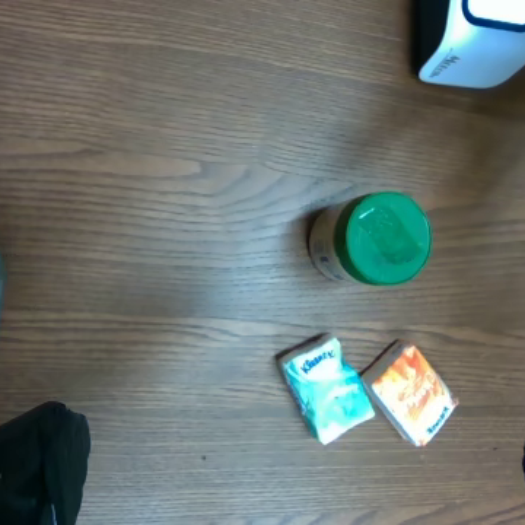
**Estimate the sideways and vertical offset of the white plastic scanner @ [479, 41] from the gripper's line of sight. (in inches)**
Approximately 5.6 inches to the right and 2.6 inches up.

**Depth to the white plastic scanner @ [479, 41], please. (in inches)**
Roughly 14.8 inches from the viewpoint.

